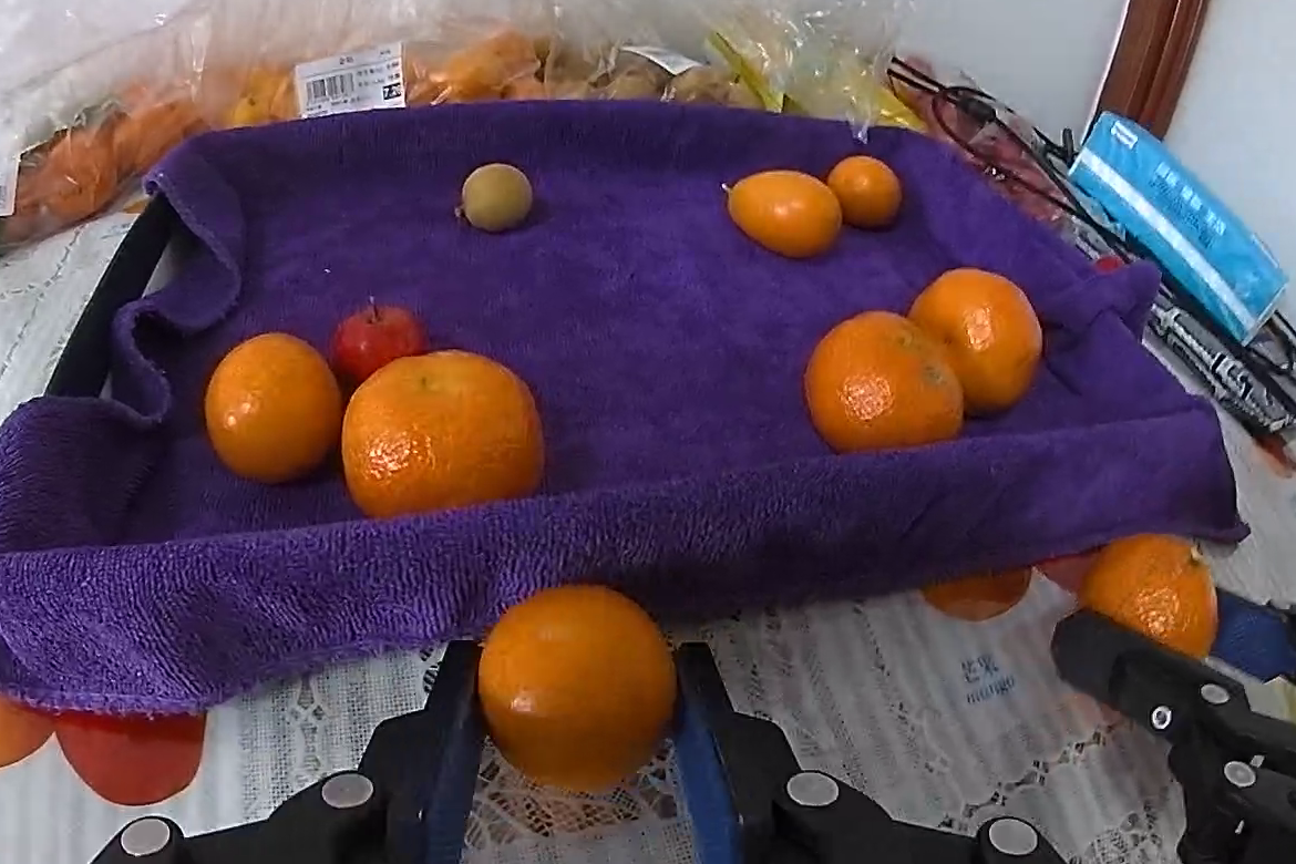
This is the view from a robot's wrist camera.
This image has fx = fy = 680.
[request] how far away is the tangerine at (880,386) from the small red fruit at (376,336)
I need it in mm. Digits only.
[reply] 120
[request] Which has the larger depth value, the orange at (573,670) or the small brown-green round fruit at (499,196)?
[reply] small brown-green round fruit
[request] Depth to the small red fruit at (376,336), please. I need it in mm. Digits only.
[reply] 157
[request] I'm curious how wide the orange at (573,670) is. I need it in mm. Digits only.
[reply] 29
